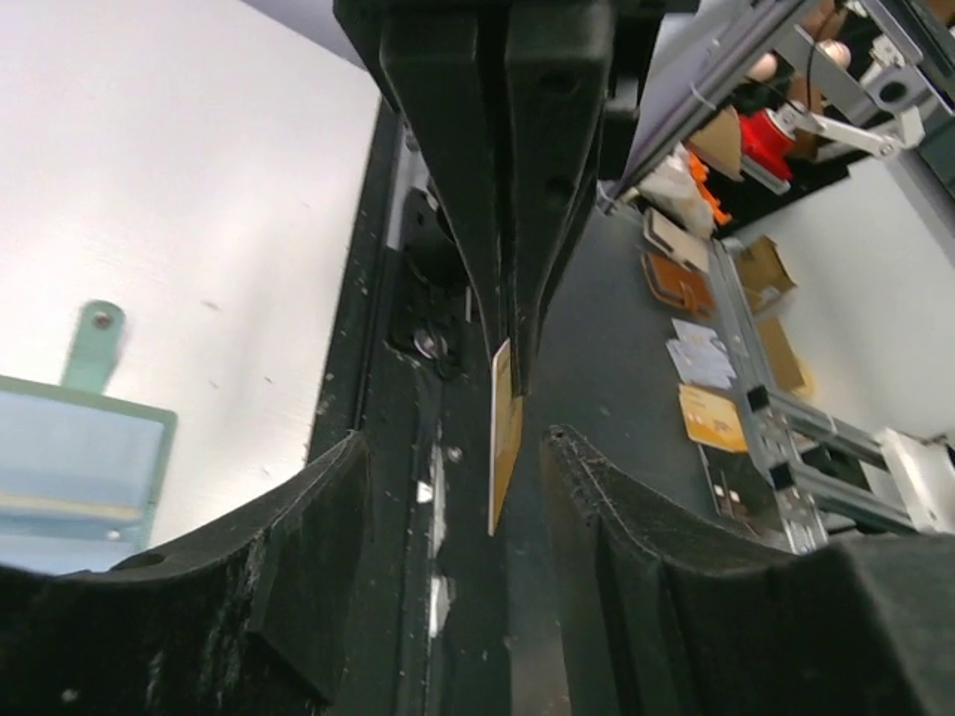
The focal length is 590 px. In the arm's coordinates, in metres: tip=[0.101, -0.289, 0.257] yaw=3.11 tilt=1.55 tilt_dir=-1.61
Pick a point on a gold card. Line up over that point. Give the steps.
Gold card: pixel (505, 406)
Where the gripper would land: (239, 639)
Offset right in the image ≈ 0.031 m
Offset up in the image ≈ 0.034 m
Image right, in the arm's axes = (cos(yaw), sin(yaw)) = (cos(3.11), sin(3.11)) = (-1.000, 0.032)
Image up, in the arm's axes = (-sin(yaw), cos(yaw)) = (-0.032, -1.000)
Move = offset right × image right + offset up × image up = 0.031 × (-1.000, 0.032) + 0.034 × (-0.032, -1.000) = (-0.032, -0.033) m
Goal = tip + move = (0.101, -0.289) + (-0.032, -0.033) = (0.069, -0.322) m
Length of the move = √((-0.032)² + (-0.033)²) = 0.046 m
Lined up before moving (within 0.02 m)? 0.046 ≥ 0.02, so no
